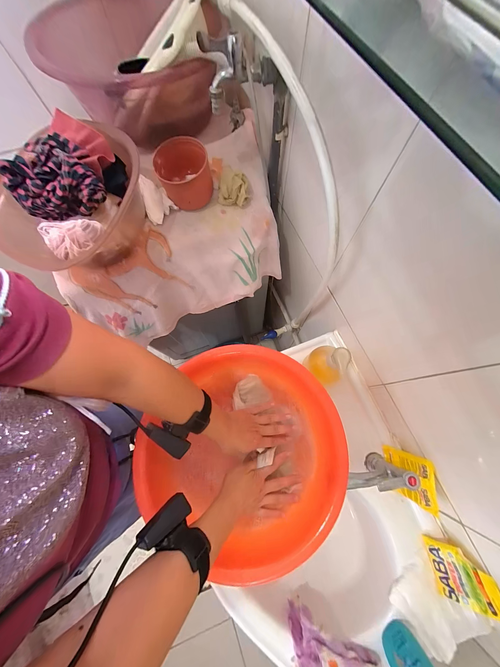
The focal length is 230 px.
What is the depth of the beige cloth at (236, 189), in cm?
47.7
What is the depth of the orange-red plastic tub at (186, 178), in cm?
46.2
